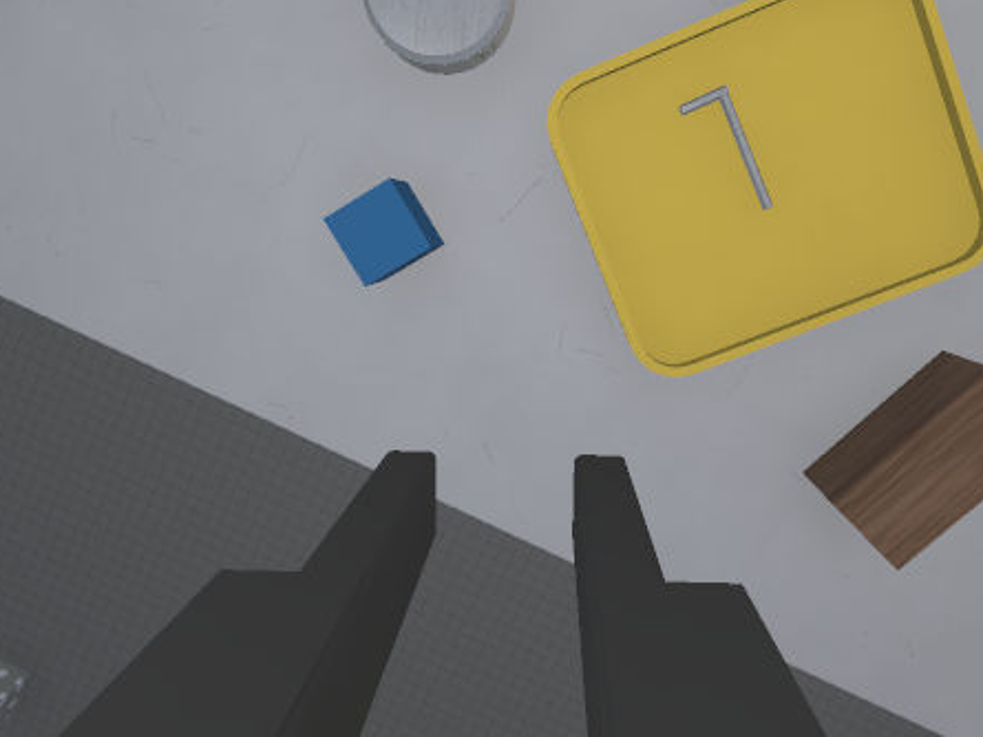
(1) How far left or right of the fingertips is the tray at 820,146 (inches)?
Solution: Right 6.9 in
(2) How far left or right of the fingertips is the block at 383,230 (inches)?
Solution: Left 3.3 in
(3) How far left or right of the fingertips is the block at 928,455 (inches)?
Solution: Right 9.0 in
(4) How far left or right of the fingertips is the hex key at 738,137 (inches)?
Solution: Right 4.9 in
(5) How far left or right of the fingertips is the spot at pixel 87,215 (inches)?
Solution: Left 11.3 in
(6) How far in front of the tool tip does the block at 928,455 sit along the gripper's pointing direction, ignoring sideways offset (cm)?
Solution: 21.5 cm
